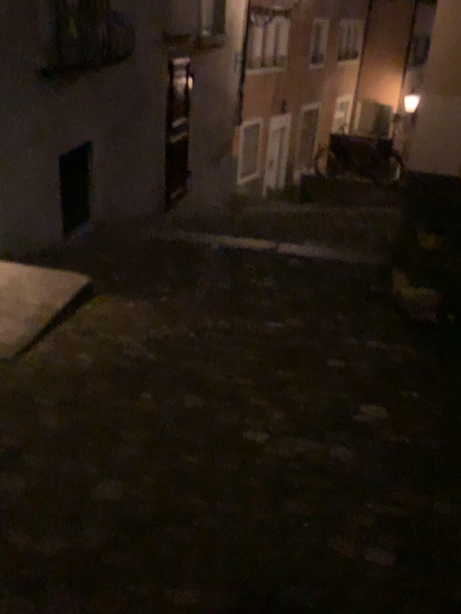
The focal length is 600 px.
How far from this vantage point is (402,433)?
2.50 meters

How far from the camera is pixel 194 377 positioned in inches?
109

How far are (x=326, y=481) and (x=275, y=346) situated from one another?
1145mm

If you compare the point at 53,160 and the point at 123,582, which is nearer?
the point at 123,582

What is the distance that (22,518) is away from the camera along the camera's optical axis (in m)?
1.79

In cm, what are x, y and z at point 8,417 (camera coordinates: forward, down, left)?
(227, 41, 83)

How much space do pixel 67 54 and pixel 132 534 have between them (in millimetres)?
3479

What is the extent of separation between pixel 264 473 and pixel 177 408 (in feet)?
1.70

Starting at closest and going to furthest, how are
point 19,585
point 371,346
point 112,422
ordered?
point 19,585 < point 112,422 < point 371,346

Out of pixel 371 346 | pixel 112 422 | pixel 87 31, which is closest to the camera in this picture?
pixel 112 422

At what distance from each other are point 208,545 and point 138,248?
3305 mm

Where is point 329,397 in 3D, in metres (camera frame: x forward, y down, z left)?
(2.72, 0.40, -0.44)

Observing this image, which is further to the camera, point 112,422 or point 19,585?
point 112,422

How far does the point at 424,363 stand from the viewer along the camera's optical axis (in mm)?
3173

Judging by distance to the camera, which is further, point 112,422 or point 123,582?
point 112,422

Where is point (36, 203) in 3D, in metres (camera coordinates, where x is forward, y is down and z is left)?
(4.15, -0.72, 1.34)

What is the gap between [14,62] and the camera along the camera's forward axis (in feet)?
11.8

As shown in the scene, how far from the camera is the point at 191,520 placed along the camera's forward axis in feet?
6.12

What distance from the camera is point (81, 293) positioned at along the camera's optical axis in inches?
138

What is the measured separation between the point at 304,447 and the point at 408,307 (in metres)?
1.85

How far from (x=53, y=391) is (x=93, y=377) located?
0.67ft

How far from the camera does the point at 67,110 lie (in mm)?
4474

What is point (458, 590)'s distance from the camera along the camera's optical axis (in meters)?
1.74
